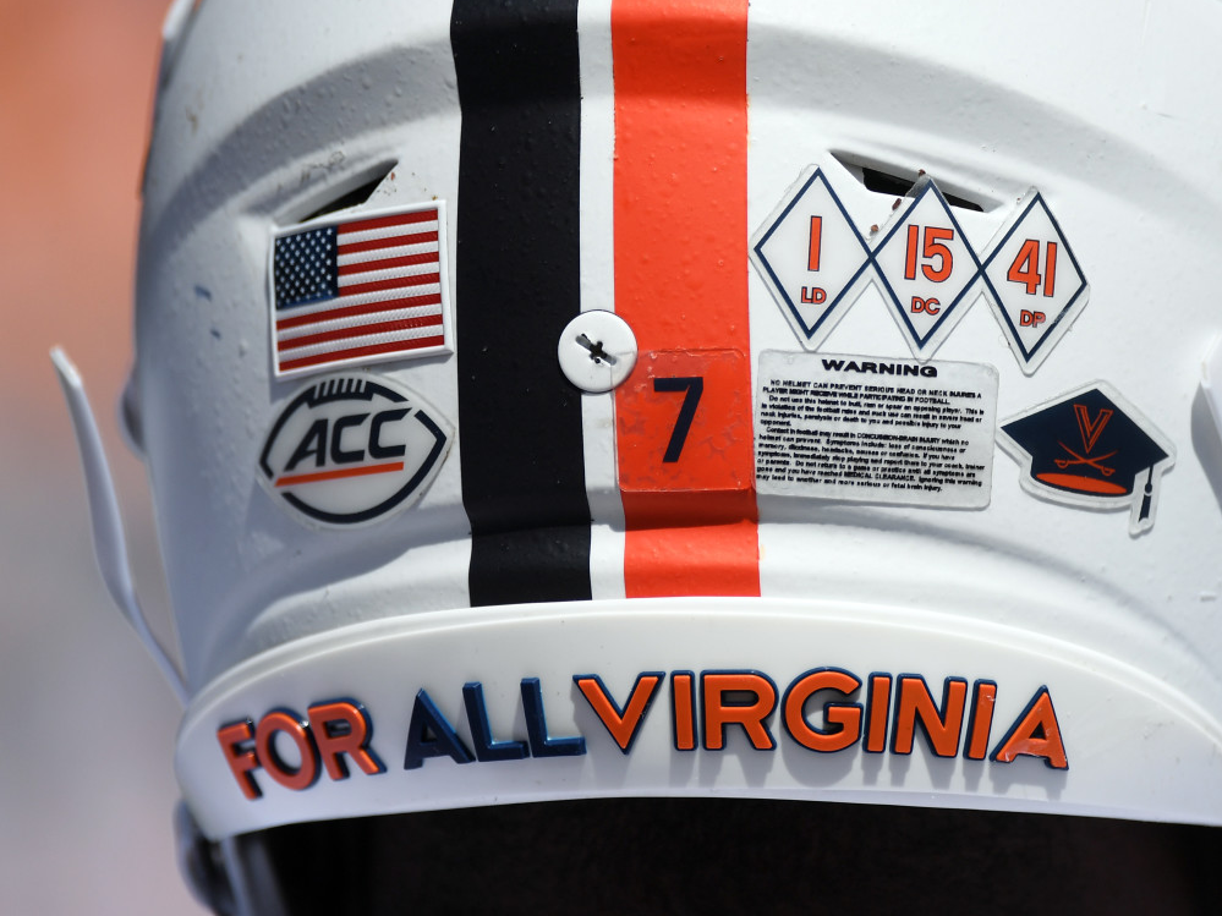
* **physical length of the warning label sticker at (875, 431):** 3.8 cm
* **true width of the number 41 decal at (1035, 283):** 1.7 cm
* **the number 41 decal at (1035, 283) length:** 3.0 cm
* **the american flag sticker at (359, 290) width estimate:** 3.2 cm
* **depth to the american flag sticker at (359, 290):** 34.6 cm
